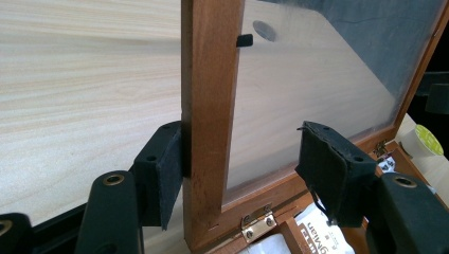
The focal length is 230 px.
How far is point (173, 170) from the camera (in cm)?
8.0
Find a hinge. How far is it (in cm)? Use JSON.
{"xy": [257, 221], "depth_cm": 13.6}
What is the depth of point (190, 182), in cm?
8.8
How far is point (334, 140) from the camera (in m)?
0.08
